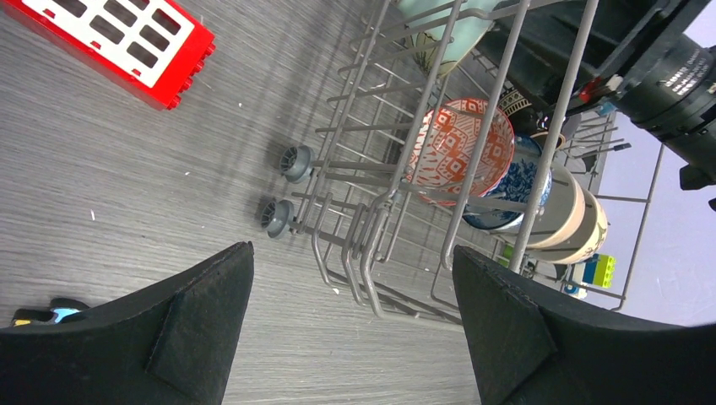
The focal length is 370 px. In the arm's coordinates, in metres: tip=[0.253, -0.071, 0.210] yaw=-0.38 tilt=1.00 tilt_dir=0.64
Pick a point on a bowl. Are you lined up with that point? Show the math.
Bowl: at (441, 169)
Spot straight below the gripper: (205, 212)
Offset right in the picture ≈ 0.242 m
Offset up in the picture ≈ 0.038 m
Picture right, in the arm's axes = (cos(yaw), sin(yaw)) = (cos(-0.38), sin(-0.38)) = (0.929, -0.371)
Picture up, in the arm's axes = (-sin(yaw), cos(yaw)) = (0.371, 0.929)
Move = offset right × picture right + offset up × picture up = 0.242 × (0.929, -0.371) + 0.038 × (0.371, 0.929) = (0.239, -0.054) m
New position = tip + move = (0.253, -0.071) + (0.239, -0.054) = (0.492, -0.125) m
Distance to move = √(0.239² + (-0.054)²) = 0.245 m
Lined up (within 0.02 m)? 0.245 ≥ 0.02, so no
